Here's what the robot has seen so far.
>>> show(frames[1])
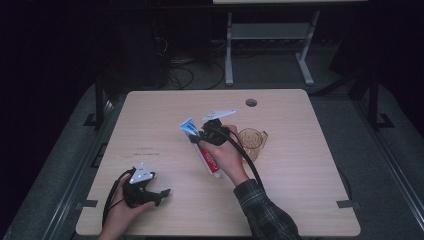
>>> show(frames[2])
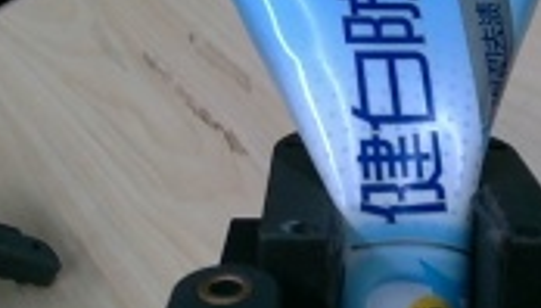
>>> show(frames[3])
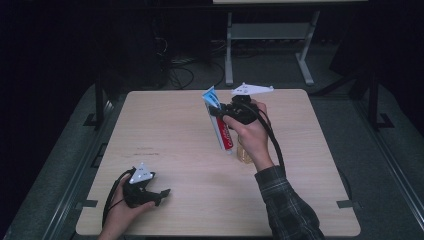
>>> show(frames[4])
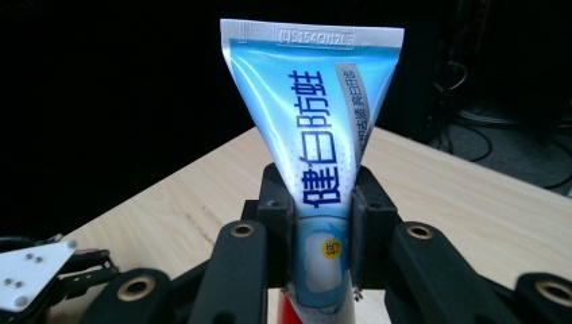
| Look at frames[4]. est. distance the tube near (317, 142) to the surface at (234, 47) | 3.8 centimeters |
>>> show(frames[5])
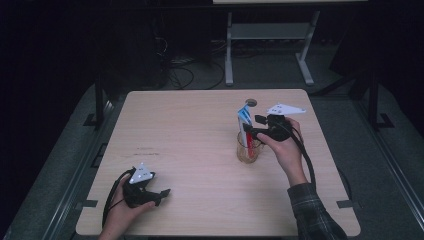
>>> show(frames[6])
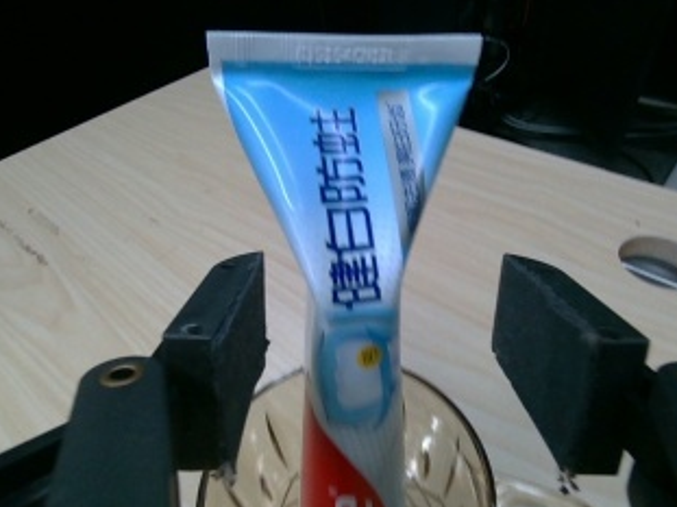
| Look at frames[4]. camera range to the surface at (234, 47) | 8.7 centimeters |
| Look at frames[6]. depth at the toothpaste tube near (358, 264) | 10.2 centimeters |
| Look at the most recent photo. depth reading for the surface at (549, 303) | 8.0 centimeters |
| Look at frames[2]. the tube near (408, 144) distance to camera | 8.2 centimeters |
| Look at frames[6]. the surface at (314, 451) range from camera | 10.4 centimeters |
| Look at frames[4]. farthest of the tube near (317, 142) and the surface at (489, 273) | the surface at (489, 273) |
